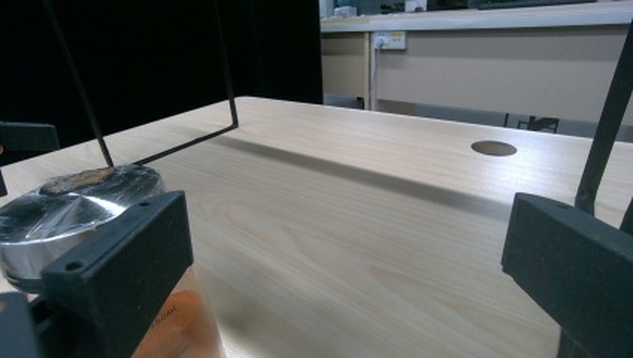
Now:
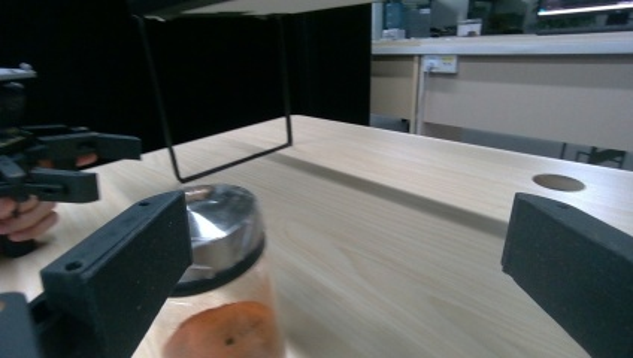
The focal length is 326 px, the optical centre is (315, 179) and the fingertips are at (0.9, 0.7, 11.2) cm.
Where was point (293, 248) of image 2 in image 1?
[234, 231]
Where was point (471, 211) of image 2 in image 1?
[416, 181]
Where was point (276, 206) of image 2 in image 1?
[219, 189]
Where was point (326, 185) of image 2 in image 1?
[275, 166]
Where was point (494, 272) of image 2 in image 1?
[434, 237]
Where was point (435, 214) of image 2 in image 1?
[379, 186]
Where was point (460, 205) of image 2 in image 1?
[407, 176]
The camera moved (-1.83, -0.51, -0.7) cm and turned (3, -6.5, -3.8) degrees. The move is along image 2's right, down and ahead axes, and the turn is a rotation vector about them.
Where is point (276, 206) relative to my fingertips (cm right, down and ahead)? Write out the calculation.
Same point in image 1: (219, 189)
Lens distortion: small
Corrected for the turn = (219, 189) rotated by (-3, 6.5, 3.8) degrees = (257, 201)
Disparity in x = 257 - 276 = -19 px
Pixels from centre = 257 - 315 = -58 px
Depth = (focal length · move right - pixels from centre · move ahead) / disparity = (326 · (-1.83) - (-58) · (-0.7)) / (-19) = (-596.58 - 40.6) / (-19) = -637.18 / (-19) = 33.5 cm
Right of the camera = (x - centre x) · depth / focal length = (276 - 315) · 33.5 / 326 = -4.0 cm
Down from the camera = (y - centre y) · depth / focal length = (206 - 179) · 33.5 / 326 = 2.8 cm
From the fingertips = (right, down, depth) - fingertips = (-4.0, 2.8, 33.5) - (0.9, 0.7, 11.2) = (-4.9, 2.1, 22.3) cm
Is that point where the fingertips would close? no
